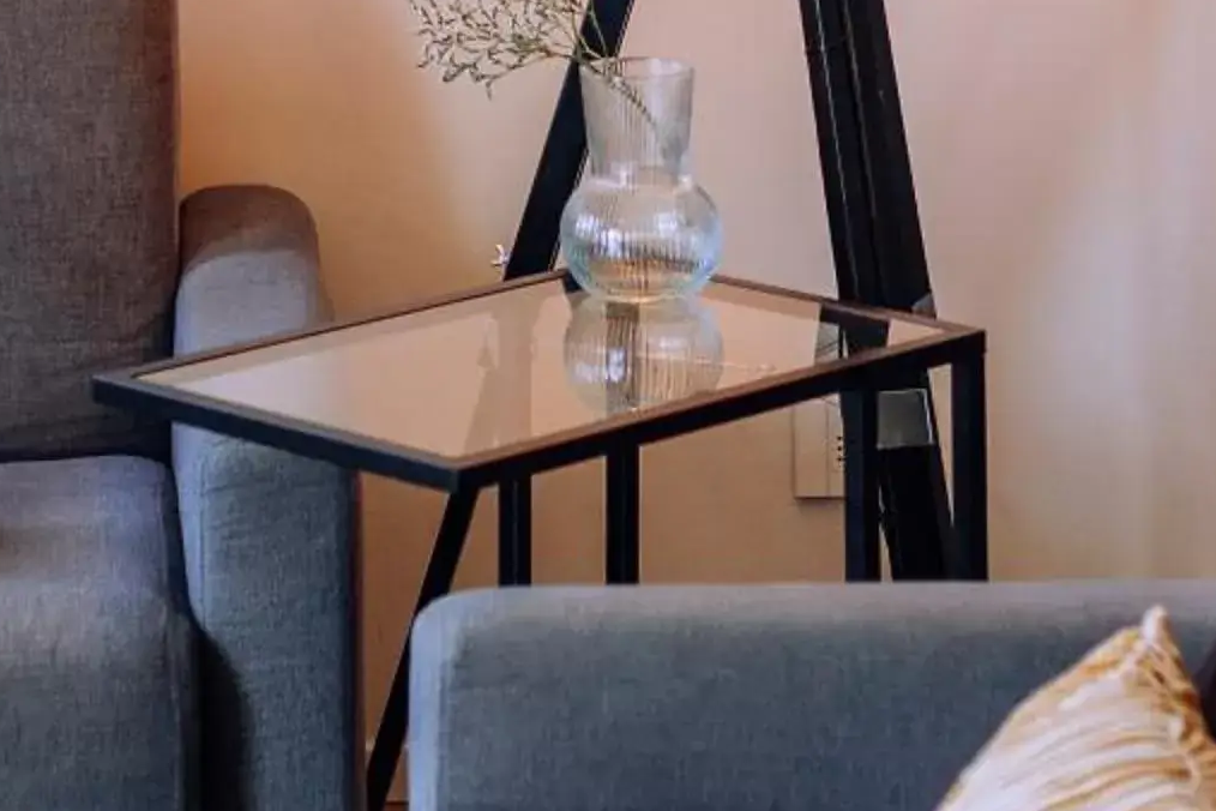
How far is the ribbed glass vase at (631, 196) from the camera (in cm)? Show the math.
Edge pixels: (639, 57), (639, 307)
Actual size ≈ 19.5 cm
Size in pixels = 307 - 57 = 250 px
Focal length ≈ 3410 px
Distance = focal length × actual size / size in pixels = 3410 × 19.5 / 250 = 266.0 cm
